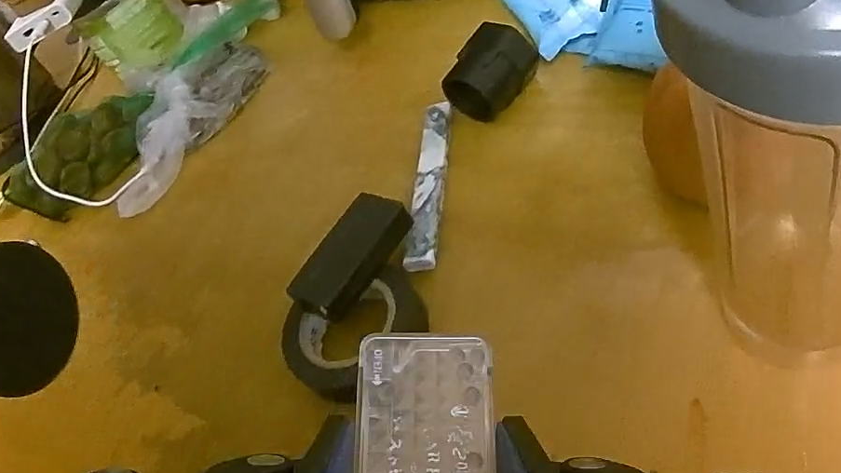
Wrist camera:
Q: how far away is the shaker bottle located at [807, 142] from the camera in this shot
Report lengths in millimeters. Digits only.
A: 157
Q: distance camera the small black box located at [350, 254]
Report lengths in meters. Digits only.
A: 0.342
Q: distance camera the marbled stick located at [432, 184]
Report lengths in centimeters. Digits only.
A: 38.4
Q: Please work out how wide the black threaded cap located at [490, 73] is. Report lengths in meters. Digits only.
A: 0.044
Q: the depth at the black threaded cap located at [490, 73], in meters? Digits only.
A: 0.385
